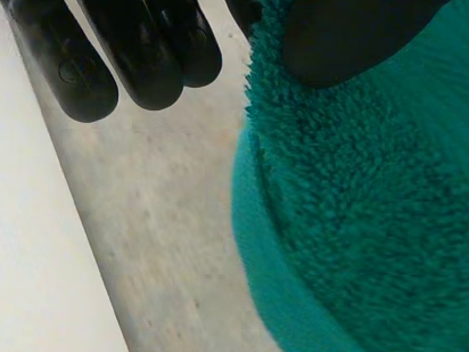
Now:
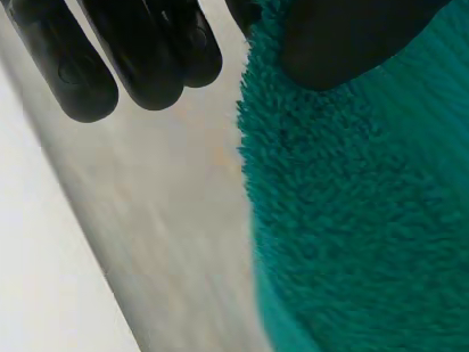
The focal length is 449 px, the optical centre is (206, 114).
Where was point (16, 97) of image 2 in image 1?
[61, 169]
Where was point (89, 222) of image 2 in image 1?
[120, 301]
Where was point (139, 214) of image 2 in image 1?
[170, 297]
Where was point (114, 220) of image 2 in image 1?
[145, 301]
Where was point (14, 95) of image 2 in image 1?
[59, 167]
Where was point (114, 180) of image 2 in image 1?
[148, 259]
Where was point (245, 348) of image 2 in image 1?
out of view
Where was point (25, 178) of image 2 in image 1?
[62, 252]
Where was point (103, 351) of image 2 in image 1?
out of view
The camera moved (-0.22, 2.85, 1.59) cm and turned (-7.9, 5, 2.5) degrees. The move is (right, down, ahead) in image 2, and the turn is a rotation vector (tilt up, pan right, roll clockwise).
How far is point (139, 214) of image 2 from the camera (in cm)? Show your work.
Match in image 1: (170, 297)
Lens distortion: small
Corrected for the turn = (170, 297) rotated by (7.9, -5, -2.5) degrees = (139, 232)
Shift in y = 232 - 214 = 18 px
Pixels from centre = 232 - 114 = 118 px
Depth = (focal length * move down - pixels from centre * move ahead) / shift = (449 * 2.85 - 118 * 1.59) / 18 = (1279.65 - 187.62) / 18 = 1092.03 / 18 = 60.7 cm
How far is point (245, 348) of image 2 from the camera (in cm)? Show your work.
Match in image 1: out of view, so can't triangulate
Depth by eye: about 52.2 cm
